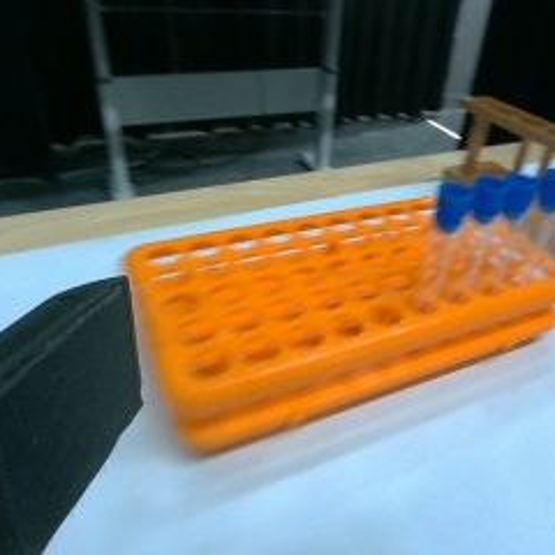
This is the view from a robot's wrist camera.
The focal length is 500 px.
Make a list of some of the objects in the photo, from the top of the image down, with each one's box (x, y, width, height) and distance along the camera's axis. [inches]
- white metal frame: [83, 0, 259, 199]; 63.4 in
- blue capped test tube: [493, 173, 46, 114]; 9.4 in
- blue capped test tube: [465, 176, 41, 115]; 9.9 in
- blue capped test tube: [414, 183, 60, 127]; 9.1 in

